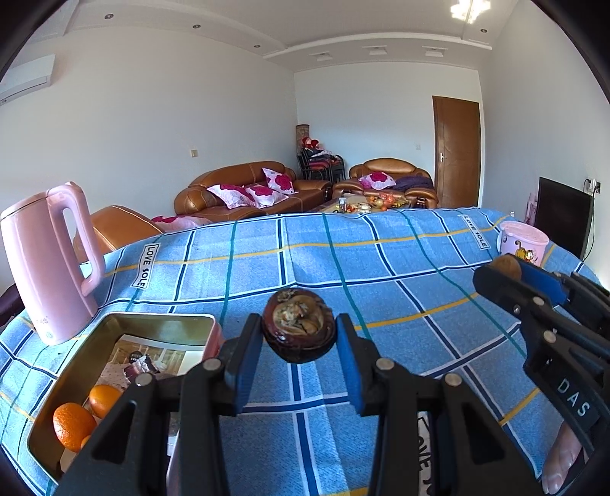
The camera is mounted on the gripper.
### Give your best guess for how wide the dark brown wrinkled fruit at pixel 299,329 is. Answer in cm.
approximately 3.5 cm

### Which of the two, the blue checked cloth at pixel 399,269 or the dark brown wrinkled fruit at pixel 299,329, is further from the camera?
the blue checked cloth

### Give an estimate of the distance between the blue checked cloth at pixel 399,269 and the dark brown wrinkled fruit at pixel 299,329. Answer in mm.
approximately 264 mm

